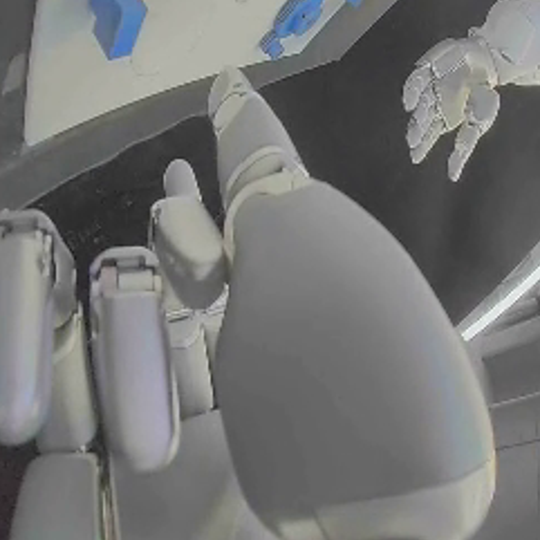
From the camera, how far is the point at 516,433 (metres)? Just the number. 1.972
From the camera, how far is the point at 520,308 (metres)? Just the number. 2.477
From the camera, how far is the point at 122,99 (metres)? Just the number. 0.176
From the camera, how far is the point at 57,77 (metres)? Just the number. 0.111
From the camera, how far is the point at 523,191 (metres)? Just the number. 0.997
